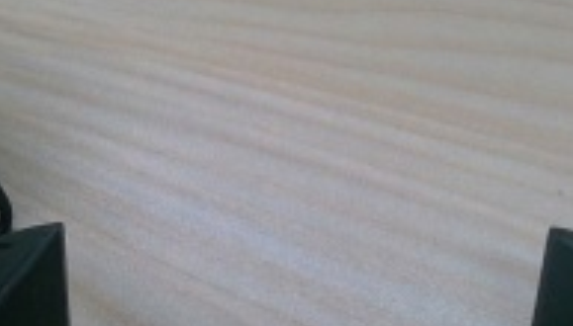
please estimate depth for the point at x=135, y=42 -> 6.6 in
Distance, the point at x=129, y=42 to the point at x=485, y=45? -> 3.5 in
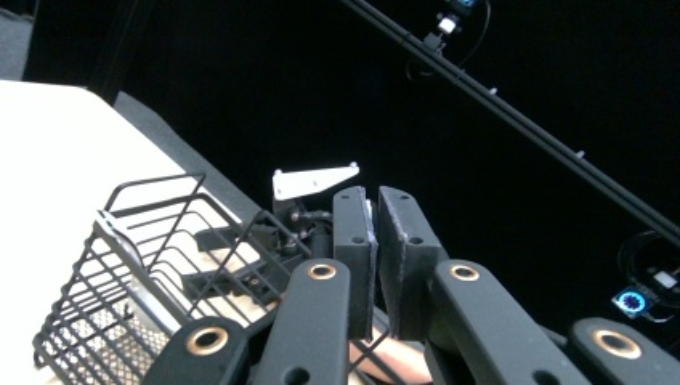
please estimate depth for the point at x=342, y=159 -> 49.6 in
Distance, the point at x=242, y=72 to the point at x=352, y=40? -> 17.5 in
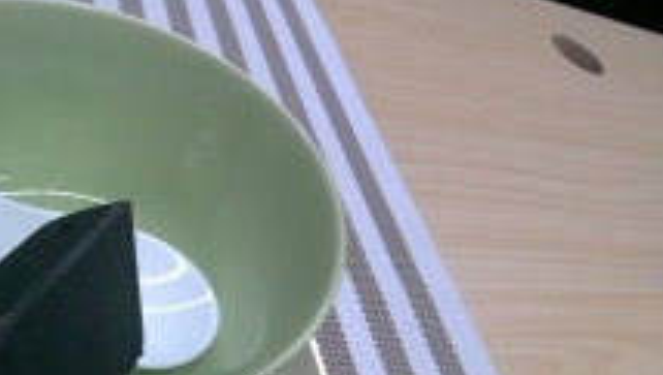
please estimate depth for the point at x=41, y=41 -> 7.1 in
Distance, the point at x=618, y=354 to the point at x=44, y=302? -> 10.9 in
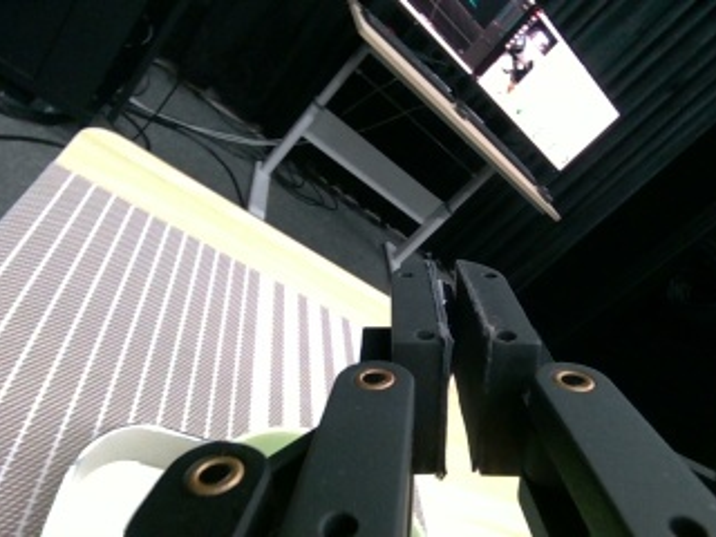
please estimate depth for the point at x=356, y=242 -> 85.5 in
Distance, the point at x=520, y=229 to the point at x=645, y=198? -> 42.5 in
